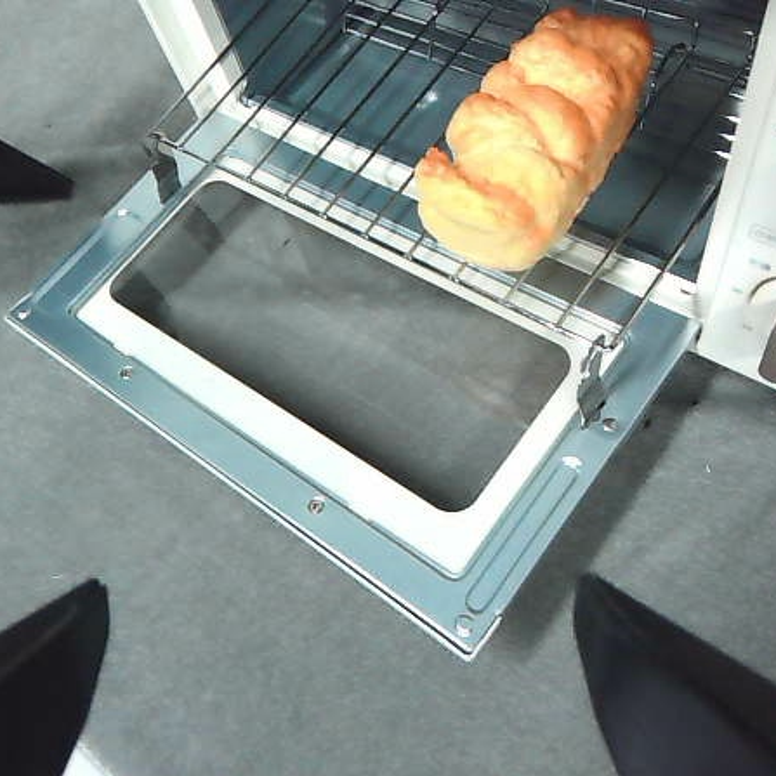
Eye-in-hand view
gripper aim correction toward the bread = right: 0.07 meters; up: 0.06 meters
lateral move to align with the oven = right: 0.04 meters
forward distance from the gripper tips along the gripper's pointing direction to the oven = 0.26 meters
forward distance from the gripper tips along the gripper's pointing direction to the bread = 0.19 meters
